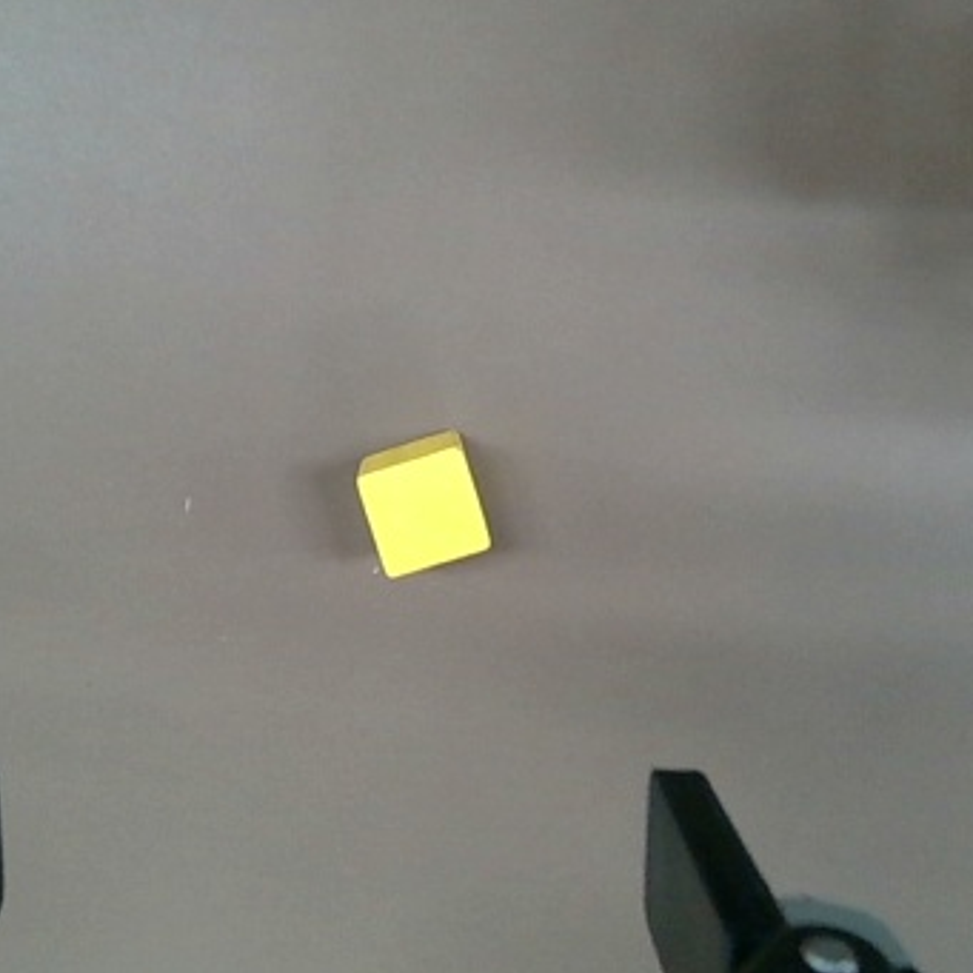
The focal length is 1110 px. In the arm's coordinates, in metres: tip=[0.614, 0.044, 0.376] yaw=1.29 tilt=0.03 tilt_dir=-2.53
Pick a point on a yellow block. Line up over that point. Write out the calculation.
Yellow block: at (420, 503)
Where the gripper would land: (394, 450)
Gap right in the image ≈ 0.012 m
Gap up in the image ≈ -0.020 m
Image right, in the arm's axes = (cos(yaw), sin(yaw)) = (cos(1.29), sin(1.29)) = (0.277, 0.961)
Image up, in the arm's axes = (-sin(yaw), cos(yaw)) = (-0.961, 0.277)
Move = gap right × image right + gap up × image up = 0.012 × (0.277, 0.961) + (-0.020) × (-0.961, 0.277) = (0.023, 0.006) m
New position = tip + move = (0.614, 0.044) + (0.023, 0.006) = (0.637, 0.050) m
Length of the move = √(0.023² + 0.006²) = 0.024 m
Lined up already (within 0.02 m)? 0.024 ≥ 0.02, so no
